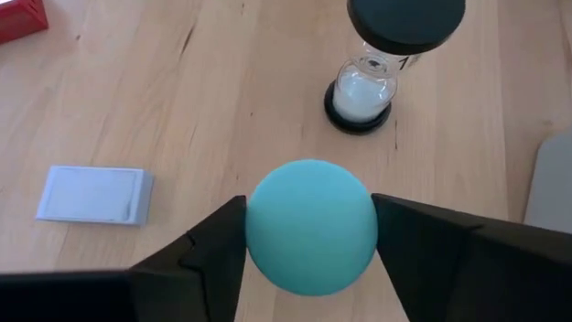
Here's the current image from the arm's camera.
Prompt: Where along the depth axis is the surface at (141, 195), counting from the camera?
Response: 0.185 m.

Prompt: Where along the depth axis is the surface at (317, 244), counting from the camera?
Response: 0.094 m.

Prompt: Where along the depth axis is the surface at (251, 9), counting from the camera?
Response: 0.239 m.

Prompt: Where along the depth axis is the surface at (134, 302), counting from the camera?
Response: 0.038 m.

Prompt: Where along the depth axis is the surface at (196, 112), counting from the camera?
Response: 0.215 m.

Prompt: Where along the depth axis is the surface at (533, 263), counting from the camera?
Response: 0.045 m.

